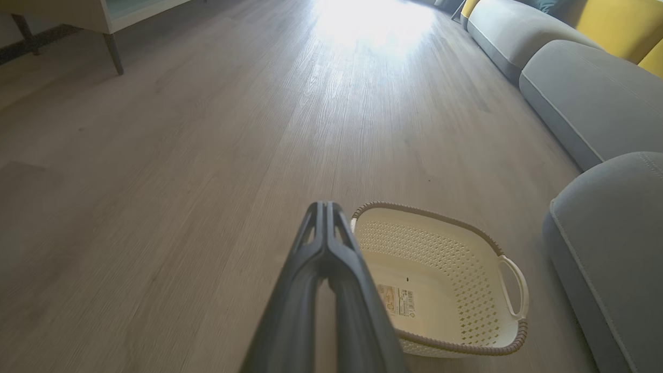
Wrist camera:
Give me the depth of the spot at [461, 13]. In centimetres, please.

240.9 centimetres

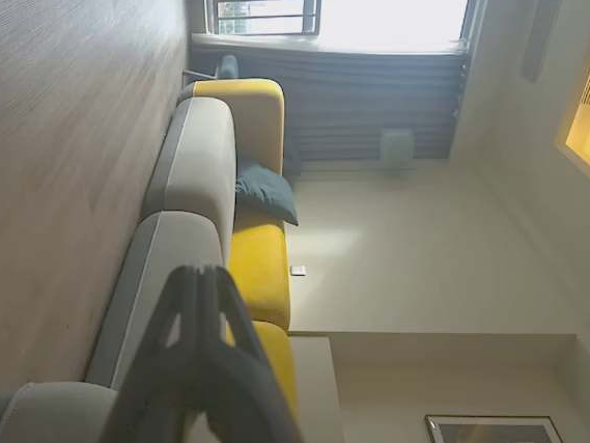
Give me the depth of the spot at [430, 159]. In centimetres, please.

425.5 centimetres

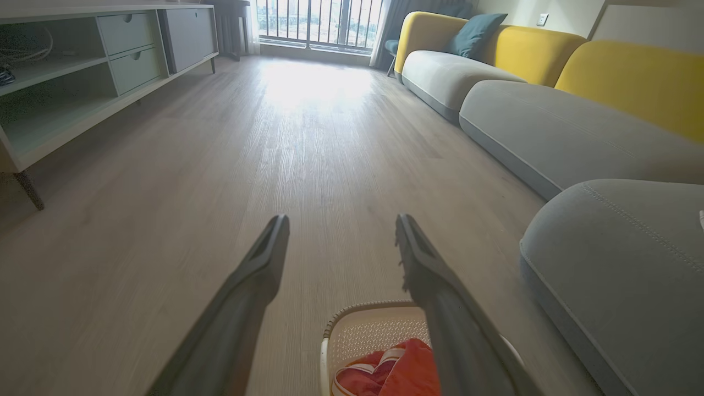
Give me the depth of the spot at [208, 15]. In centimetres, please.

188.6 centimetres

